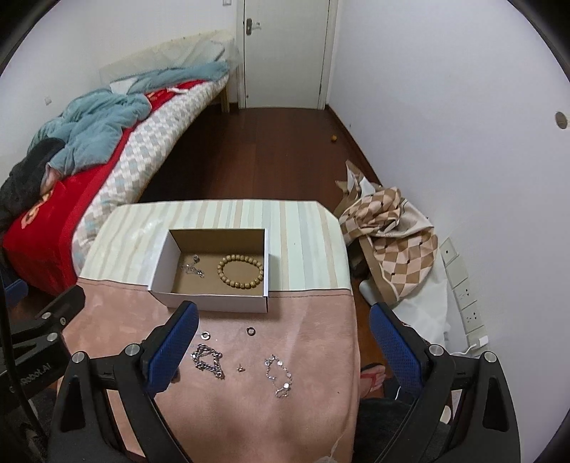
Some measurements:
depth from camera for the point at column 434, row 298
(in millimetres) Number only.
625
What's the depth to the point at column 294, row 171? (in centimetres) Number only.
132.1
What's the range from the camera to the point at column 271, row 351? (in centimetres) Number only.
30.4
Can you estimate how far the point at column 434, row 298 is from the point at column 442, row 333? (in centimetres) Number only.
14.0
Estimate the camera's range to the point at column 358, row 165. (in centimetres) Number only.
140.6
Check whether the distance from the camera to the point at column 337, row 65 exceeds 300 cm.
No.
